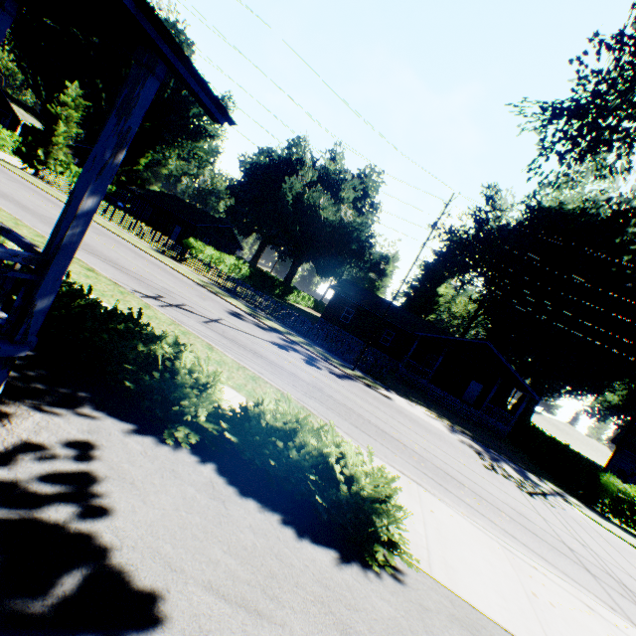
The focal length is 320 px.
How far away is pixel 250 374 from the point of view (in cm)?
949

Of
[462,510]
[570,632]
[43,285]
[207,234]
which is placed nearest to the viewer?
[43,285]

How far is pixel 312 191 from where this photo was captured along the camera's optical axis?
37625 millimetres

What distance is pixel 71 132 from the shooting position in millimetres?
29781

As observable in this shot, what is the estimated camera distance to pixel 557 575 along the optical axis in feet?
25.0

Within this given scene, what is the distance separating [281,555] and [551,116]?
16452 mm

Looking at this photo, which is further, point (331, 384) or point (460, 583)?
point (331, 384)

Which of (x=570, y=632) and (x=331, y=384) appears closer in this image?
(x=570, y=632)

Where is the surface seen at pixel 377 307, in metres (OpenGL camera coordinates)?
(6.55, 1.16, -35.22)

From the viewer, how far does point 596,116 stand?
11242mm

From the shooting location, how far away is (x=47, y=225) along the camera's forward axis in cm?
1427

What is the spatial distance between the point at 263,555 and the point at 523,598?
5406 mm

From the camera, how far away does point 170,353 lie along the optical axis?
5977mm

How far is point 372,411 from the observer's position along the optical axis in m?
13.1

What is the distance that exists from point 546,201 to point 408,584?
5186 cm

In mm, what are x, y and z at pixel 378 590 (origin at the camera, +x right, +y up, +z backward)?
(822, -3729, -4348)

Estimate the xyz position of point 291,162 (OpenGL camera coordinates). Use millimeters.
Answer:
(-3439, 20311, -41531)

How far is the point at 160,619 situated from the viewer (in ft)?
9.09

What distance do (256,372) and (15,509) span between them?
739 centimetres

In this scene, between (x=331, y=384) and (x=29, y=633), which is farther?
(x=331, y=384)

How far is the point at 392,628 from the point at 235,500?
8.20 ft

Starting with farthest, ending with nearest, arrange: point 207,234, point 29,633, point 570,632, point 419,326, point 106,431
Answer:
point 207,234 → point 419,326 → point 570,632 → point 106,431 → point 29,633

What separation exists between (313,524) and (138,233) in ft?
90.5
